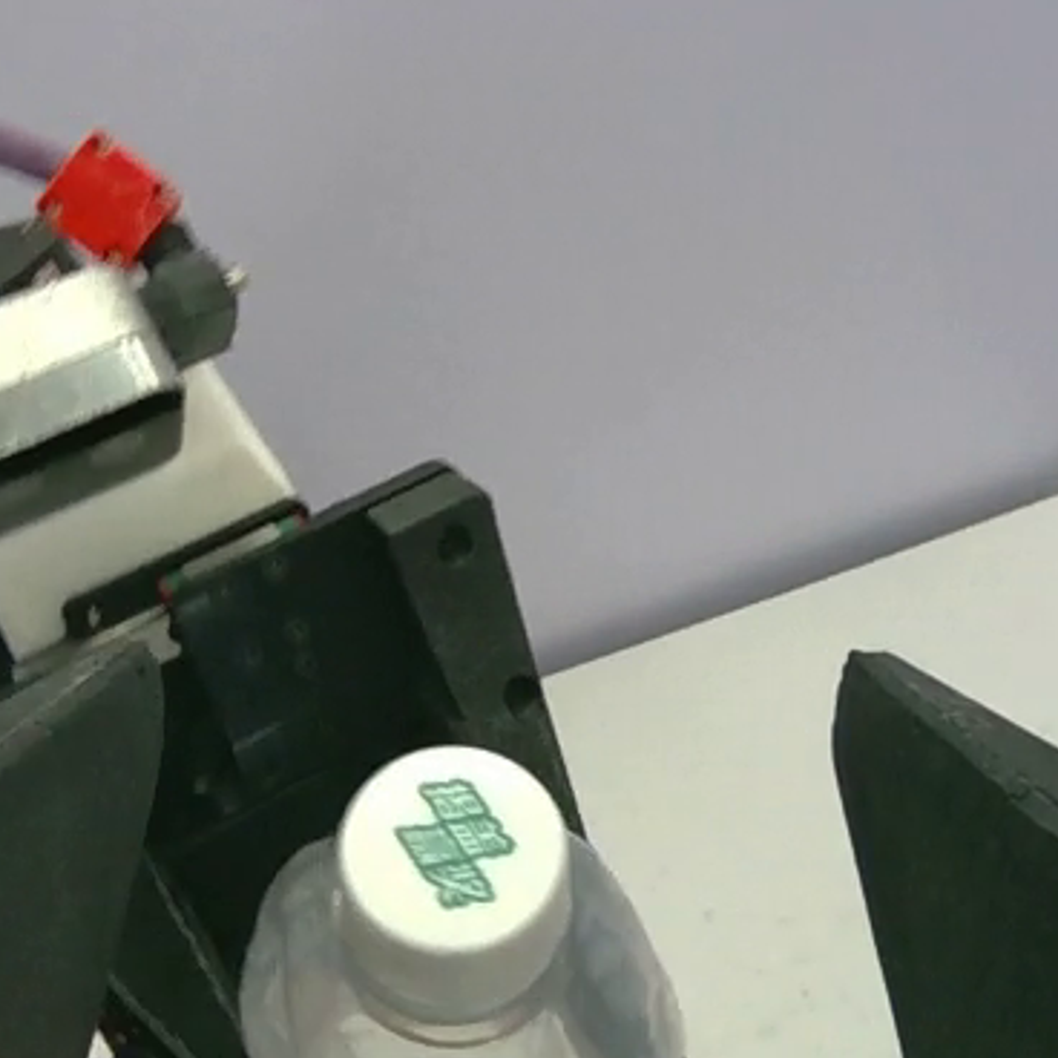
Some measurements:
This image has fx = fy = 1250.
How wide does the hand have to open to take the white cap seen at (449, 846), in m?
The white cap seen at (449, 846) has a width of 0.028 m.
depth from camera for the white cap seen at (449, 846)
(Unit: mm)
The white cap seen at (449, 846) has a depth from the camera of 158 mm.
